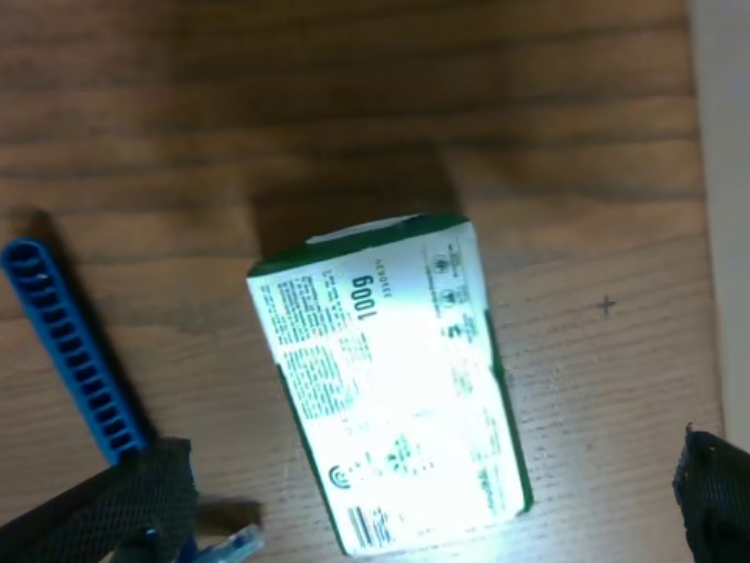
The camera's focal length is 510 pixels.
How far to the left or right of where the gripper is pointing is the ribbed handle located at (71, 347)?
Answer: Estimate: 9.7 cm left.
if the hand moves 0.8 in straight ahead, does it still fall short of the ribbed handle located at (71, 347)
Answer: Yes.
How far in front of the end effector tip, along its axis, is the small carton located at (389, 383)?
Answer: About 3.2 cm.
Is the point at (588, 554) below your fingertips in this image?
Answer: Yes.
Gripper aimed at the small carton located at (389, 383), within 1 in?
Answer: Yes.
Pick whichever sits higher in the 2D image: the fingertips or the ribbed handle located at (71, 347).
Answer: In the 2D image, the ribbed handle located at (71, 347) appears higher than the fingertips.
